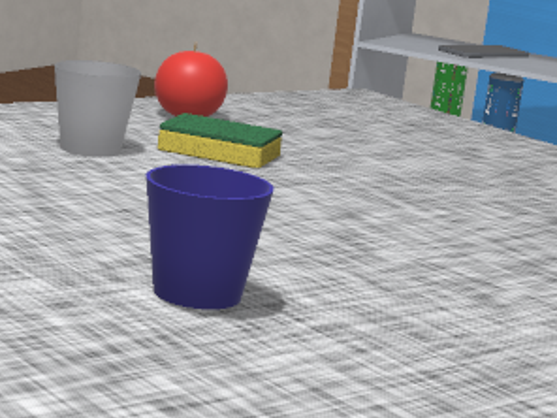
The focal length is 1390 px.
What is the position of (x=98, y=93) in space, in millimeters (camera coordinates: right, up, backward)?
(-164, 106, -1266)

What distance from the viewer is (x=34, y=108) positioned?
1.471 meters

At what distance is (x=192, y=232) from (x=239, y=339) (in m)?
0.077

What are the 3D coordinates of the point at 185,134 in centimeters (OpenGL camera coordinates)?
(-8.9, 7.1, -133.8)

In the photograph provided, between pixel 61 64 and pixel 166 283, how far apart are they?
0.446 meters

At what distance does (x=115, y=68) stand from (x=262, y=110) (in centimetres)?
30.7

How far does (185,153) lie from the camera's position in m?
1.341

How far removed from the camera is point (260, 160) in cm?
132.2

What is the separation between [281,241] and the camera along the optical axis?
3.608 feet

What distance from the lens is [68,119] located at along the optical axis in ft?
4.210

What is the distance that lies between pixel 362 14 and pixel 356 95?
1.844 feet

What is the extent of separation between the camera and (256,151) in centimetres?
131.9

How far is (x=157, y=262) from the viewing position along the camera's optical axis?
3.042ft

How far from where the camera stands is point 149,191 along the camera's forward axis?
91.7 cm

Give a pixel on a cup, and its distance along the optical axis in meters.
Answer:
(95, 106), 1.271 meters
